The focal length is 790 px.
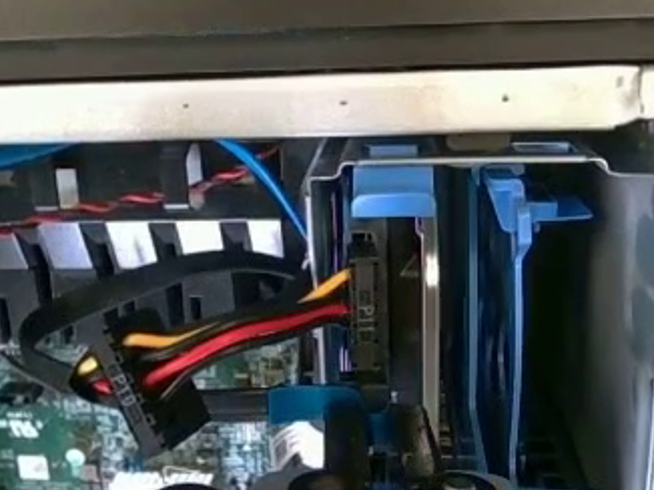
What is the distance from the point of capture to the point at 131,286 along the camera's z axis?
0.20 m

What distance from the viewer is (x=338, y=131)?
0.14m

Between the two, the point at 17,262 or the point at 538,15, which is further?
the point at 17,262

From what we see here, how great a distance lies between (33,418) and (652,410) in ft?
0.88

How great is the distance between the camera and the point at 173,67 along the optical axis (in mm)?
141

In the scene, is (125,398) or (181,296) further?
(181,296)

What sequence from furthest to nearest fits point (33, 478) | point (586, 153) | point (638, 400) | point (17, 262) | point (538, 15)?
point (33, 478)
point (17, 262)
point (638, 400)
point (586, 153)
point (538, 15)

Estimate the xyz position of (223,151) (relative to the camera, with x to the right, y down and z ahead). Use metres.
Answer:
(-0.028, -0.025, 0.212)

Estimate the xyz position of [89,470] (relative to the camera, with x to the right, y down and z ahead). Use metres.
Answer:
(-0.105, 0.099, 0.350)

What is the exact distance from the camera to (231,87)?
141 mm

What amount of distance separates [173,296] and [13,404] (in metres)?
0.14

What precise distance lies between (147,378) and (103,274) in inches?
4.19

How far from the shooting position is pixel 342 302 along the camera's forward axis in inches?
6.36

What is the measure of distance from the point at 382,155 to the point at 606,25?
5.1cm

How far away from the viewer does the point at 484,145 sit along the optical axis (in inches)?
5.82

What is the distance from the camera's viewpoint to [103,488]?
0.35 metres

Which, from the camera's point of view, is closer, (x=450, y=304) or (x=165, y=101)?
(x=165, y=101)

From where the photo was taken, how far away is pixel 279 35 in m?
0.14

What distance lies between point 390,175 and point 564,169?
64 millimetres

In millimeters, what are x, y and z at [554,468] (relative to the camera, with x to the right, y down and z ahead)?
(62, 61, 218)

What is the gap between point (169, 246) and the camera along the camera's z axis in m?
0.23

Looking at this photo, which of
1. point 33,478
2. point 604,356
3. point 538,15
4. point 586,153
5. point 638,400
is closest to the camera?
point 538,15
